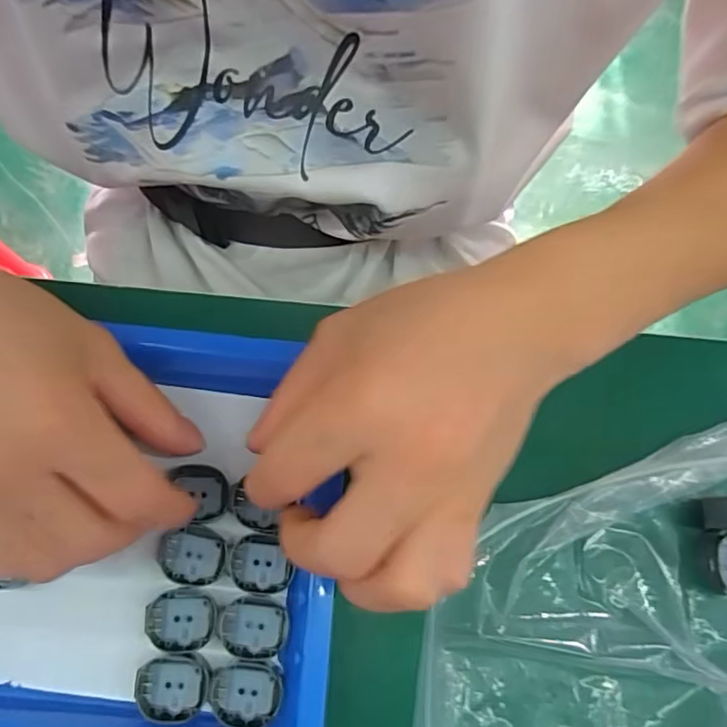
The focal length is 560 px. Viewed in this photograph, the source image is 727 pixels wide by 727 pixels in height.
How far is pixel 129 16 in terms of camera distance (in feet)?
0.791

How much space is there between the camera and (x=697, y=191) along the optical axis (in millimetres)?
235

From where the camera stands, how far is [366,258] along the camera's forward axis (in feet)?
1.233

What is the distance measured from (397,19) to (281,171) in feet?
0.279

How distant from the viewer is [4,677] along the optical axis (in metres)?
0.201

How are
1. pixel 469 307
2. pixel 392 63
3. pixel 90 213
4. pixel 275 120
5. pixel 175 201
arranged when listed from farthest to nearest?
1. pixel 90 213
2. pixel 175 201
3. pixel 275 120
4. pixel 392 63
5. pixel 469 307

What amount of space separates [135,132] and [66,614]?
0.764 ft

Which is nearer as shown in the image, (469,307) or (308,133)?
(469,307)

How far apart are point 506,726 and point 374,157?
258 millimetres

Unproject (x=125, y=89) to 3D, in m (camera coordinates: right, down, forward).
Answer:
(-0.115, -0.128, 0.272)

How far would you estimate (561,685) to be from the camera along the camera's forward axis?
0.763 feet

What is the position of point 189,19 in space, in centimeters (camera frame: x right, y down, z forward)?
(-7.3, -13.7, 23.9)

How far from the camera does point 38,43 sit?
0.838ft

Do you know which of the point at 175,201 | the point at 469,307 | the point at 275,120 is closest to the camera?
the point at 469,307

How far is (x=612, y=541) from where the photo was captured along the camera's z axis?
0.842 ft

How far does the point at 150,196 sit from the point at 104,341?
0.229m

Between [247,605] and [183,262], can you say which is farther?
[183,262]

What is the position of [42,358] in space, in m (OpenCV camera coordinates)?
(-0.105, -0.001, 0.172)

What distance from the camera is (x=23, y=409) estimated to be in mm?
164

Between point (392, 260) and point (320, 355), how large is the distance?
0.197m

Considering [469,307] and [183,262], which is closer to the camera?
[469,307]

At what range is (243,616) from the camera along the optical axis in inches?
8.55

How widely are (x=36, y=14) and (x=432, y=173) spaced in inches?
7.24
